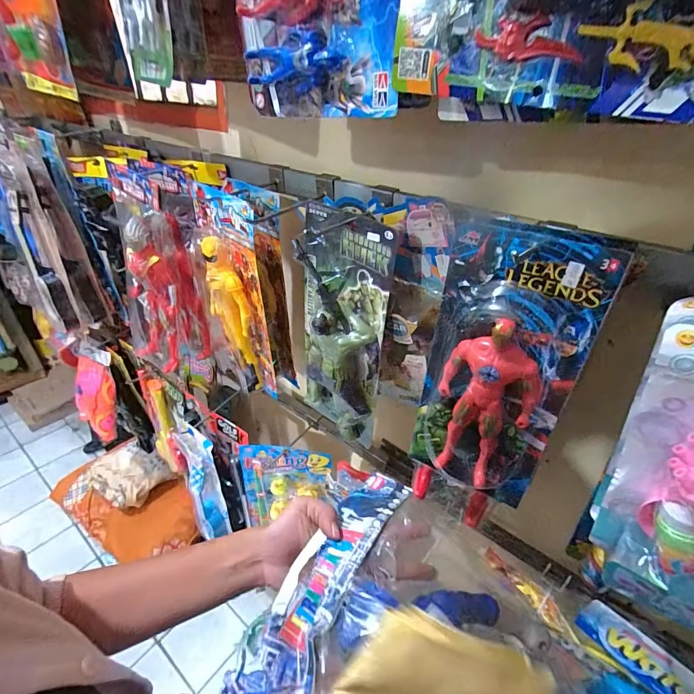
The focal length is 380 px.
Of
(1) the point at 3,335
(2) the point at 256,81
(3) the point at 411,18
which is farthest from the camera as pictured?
(1) the point at 3,335

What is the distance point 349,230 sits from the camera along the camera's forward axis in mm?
481

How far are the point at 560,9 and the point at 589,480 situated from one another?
54.9 cm

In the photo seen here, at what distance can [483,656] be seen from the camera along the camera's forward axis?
10.65 inches

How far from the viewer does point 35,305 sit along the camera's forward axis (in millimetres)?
1632

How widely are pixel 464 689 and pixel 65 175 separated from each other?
3.478 feet

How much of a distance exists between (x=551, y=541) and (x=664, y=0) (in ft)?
2.179

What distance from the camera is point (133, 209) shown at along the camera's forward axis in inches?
30.02

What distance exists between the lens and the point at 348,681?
0.270m

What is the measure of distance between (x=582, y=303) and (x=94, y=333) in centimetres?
120.9

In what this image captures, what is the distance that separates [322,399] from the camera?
0.667m

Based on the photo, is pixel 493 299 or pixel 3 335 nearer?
pixel 493 299

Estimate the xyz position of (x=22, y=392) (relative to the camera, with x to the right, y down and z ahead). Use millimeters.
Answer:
(-1591, 220, 1873)

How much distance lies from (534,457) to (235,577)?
0.335m

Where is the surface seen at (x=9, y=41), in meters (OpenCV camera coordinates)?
(-0.566, -0.513, 0.642)

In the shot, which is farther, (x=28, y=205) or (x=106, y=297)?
(x=106, y=297)

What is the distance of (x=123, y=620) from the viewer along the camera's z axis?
32.5 cm

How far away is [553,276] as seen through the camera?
34.1 centimetres

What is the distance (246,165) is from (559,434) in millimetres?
650

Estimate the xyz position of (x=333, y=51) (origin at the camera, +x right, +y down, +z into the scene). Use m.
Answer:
(-0.012, -0.260, 0.336)

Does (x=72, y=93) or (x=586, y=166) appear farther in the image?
(x=72, y=93)

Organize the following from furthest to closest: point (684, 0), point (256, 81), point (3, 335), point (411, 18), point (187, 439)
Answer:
point (3, 335) → point (187, 439) → point (256, 81) → point (411, 18) → point (684, 0)

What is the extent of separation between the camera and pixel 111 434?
3.589 feet
